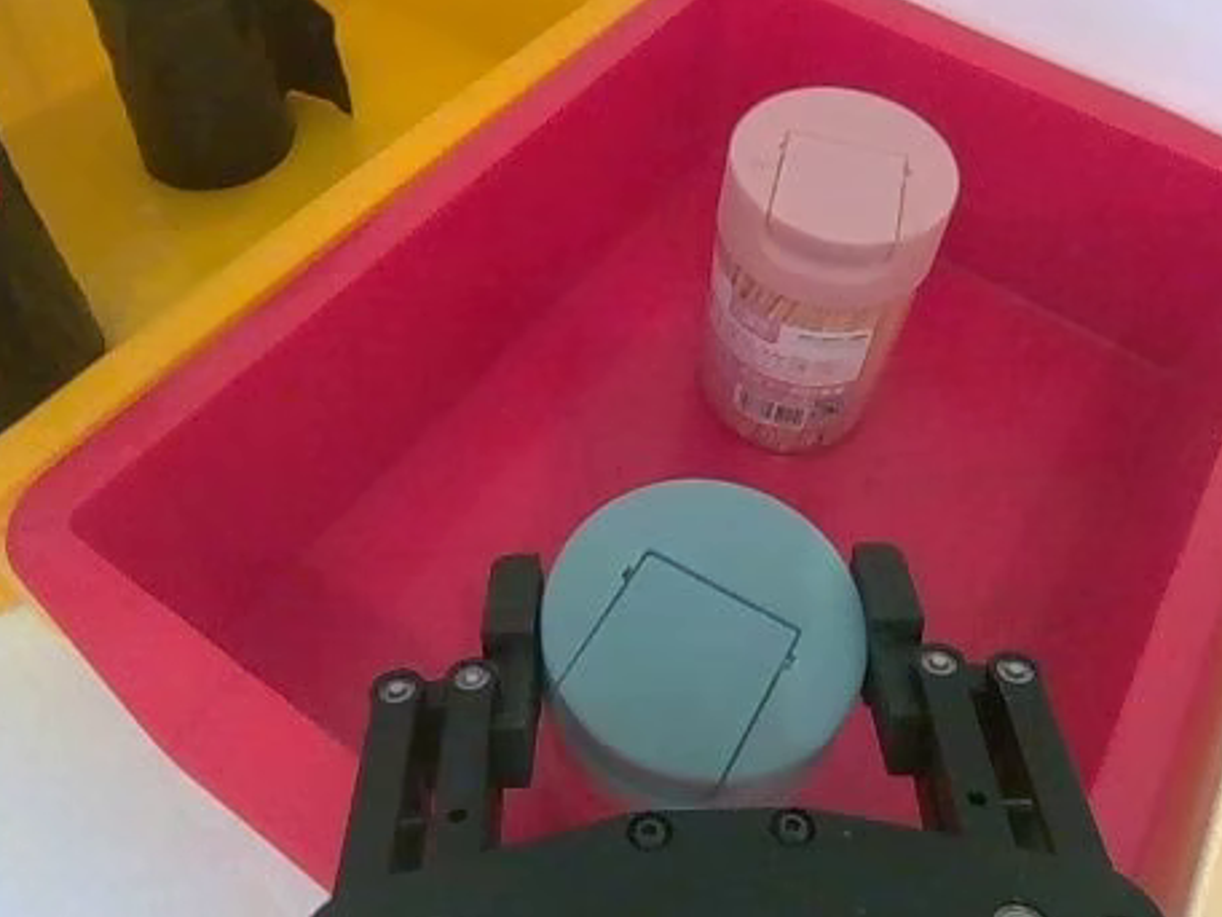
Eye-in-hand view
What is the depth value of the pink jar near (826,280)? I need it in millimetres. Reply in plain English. 218 mm or so.
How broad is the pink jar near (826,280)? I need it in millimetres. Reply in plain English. Approximately 46 mm.
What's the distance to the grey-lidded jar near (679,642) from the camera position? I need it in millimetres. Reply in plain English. Looks like 153 mm.
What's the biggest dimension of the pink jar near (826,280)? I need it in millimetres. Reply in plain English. Somewhere around 89 mm.
